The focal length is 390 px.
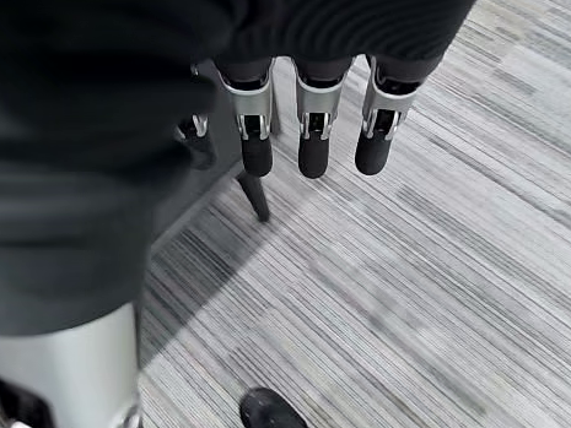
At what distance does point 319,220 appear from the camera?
65.6 centimetres

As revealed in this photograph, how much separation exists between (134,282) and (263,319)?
0.55 m

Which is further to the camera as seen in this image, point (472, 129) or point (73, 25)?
point (472, 129)

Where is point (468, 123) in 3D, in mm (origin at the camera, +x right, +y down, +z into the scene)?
(326, -161, 708)

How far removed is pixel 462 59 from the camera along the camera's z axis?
2.520 feet

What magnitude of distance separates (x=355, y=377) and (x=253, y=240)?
0.27m

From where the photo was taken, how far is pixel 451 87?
74.4 centimetres

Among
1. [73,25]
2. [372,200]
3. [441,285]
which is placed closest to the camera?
[73,25]

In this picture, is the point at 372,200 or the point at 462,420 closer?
the point at 462,420

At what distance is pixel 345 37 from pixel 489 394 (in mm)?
588

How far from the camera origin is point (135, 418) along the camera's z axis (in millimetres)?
82

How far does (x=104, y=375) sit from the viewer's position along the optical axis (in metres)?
0.07

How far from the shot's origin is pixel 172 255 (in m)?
0.65

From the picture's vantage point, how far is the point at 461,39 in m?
0.79

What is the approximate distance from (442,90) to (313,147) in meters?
0.66

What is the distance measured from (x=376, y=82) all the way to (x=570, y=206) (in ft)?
2.14

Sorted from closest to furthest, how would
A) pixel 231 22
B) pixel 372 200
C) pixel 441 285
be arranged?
pixel 231 22 < pixel 441 285 < pixel 372 200

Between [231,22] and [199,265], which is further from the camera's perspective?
[199,265]

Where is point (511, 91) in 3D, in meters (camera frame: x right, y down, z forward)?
(0.412, -0.223, 0.727)

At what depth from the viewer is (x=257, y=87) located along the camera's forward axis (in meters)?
0.15

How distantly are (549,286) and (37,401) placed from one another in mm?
679

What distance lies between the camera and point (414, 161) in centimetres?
68.6

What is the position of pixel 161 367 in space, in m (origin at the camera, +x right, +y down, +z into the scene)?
(-0.193, 0.237, 0.577)
